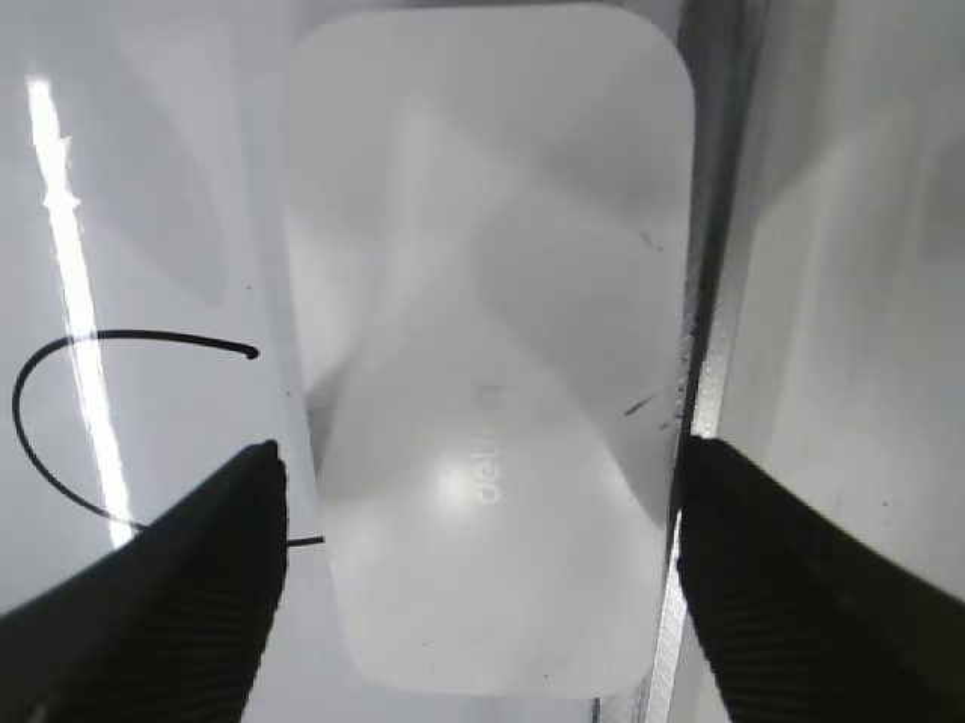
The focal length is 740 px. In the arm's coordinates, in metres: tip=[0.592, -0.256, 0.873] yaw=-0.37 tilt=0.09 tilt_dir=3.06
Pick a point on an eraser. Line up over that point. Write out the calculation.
Eraser: at (490, 333)
Where the gripper would land: (479, 479)
Offset right in the picture ≈ 0.002 m
Offset up in the picture ≈ 0.026 m
Picture right, in the arm's axes = (cos(yaw), sin(yaw)) = (cos(-0.37), sin(-0.37)) = (0.932, -0.362)
Picture up, in the arm's axes = (-sin(yaw), cos(yaw)) = (0.362, 0.932)
Move = offset right × picture right + offset up × picture up = 0.002 × (0.932, -0.362) + 0.026 × (0.362, 0.932) = (0.011, 0.024) m
Goal = tip + move = (0.592, -0.256) + (0.011, 0.024) = (0.603, -0.232) m
Distance to move = √(0.011² + 0.024²) = 0.026 m
Lined up before moving (within 0.02 m)? 0.026 ≥ 0.02, so no
